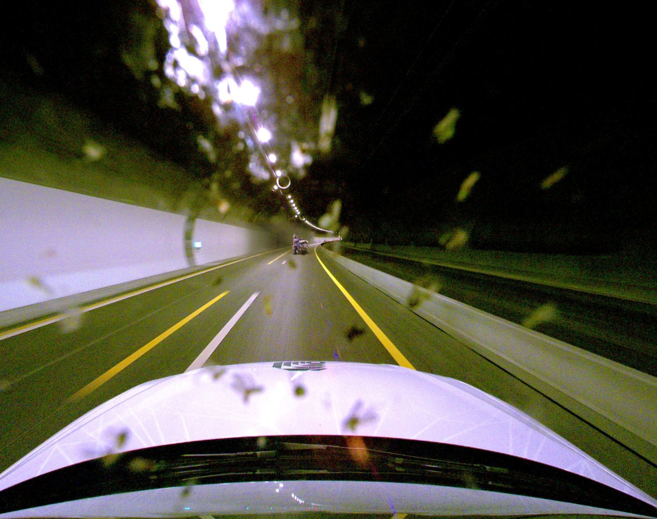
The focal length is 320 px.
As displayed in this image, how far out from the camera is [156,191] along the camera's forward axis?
13.4 metres

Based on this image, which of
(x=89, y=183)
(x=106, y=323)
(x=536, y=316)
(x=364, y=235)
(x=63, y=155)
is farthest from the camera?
(x=364, y=235)

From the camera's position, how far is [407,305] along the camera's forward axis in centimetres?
753

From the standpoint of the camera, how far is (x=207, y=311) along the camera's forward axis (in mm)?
6803

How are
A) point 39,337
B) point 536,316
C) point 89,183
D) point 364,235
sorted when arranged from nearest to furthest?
1. point 39,337
2. point 536,316
3. point 89,183
4. point 364,235

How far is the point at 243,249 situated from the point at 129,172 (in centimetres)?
2432

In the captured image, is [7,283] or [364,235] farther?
[364,235]

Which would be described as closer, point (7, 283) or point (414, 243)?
point (7, 283)

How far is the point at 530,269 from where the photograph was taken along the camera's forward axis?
14558 millimetres

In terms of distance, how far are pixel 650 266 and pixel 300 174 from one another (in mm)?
26141

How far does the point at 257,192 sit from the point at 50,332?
26.1 metres

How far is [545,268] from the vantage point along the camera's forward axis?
1378 cm

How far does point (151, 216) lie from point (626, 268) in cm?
1730

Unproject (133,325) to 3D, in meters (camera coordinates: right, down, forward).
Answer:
(-3.53, 1.18, 5.56)

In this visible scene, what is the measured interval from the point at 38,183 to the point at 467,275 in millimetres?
14538

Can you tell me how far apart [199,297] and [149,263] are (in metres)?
7.04

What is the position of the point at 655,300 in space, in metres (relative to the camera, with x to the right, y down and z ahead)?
(7.54, 0.91, 8.48)

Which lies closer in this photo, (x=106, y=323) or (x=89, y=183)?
(x=106, y=323)

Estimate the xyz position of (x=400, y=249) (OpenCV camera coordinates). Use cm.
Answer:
(703, -109, 3341)

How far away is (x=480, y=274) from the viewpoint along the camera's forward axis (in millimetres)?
13954

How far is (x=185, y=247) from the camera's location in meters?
18.5

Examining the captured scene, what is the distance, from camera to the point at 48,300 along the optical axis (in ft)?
25.3

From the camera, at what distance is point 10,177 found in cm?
663
